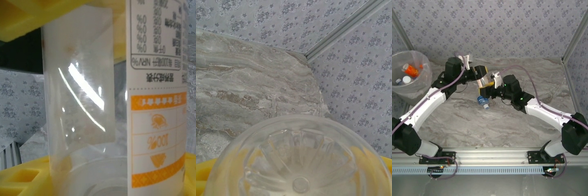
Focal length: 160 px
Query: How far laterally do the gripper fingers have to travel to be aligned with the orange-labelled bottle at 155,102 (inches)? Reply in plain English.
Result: The off-center distance of the orange-labelled bottle at 155,102 from the gripper centerline is 0.5 inches right.
